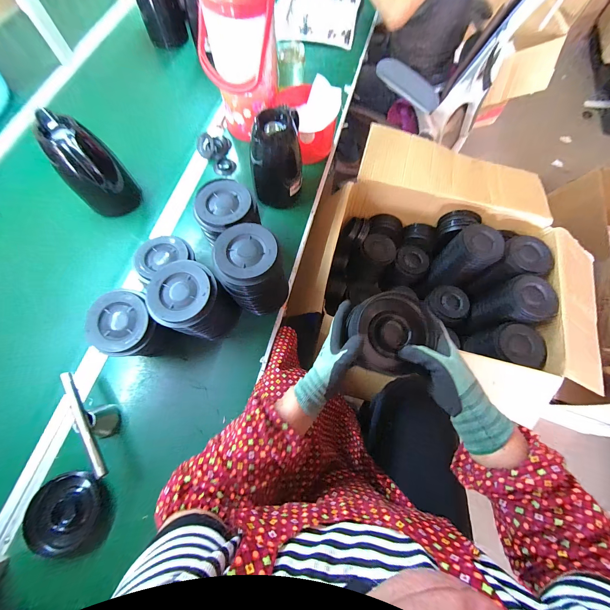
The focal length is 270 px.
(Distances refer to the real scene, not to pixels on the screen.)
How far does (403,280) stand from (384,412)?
50.8 centimetres

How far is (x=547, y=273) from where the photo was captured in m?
0.745

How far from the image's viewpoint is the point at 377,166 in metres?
0.819

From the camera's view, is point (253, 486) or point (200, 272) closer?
point (253, 486)

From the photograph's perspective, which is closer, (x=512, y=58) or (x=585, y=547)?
(x=585, y=547)

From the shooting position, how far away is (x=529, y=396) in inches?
26.13

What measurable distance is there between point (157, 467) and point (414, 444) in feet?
1.654

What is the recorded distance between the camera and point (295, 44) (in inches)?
27.54

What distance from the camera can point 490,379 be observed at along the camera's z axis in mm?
708

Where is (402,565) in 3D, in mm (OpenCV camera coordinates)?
(89, 238, 246)

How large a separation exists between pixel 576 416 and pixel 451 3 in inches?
64.53

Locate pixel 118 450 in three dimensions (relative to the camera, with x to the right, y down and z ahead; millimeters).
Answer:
(-363, 283, 524)

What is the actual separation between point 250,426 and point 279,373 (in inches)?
5.27

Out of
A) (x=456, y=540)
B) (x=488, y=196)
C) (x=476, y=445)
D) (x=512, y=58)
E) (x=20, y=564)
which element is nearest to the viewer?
(x=456, y=540)

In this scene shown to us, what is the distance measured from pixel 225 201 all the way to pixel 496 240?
0.723 meters

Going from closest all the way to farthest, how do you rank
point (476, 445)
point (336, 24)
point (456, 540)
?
point (456, 540)
point (476, 445)
point (336, 24)

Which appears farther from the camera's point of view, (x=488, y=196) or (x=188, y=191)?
(x=488, y=196)

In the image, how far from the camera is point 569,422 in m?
1.185

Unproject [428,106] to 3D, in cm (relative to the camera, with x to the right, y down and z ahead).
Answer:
(46.4, -74.3, 100.9)

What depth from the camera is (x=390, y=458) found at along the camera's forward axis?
0.535 metres

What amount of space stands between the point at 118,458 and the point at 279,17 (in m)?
1.445

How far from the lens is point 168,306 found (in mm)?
462

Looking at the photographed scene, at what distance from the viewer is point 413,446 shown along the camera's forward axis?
0.530 metres
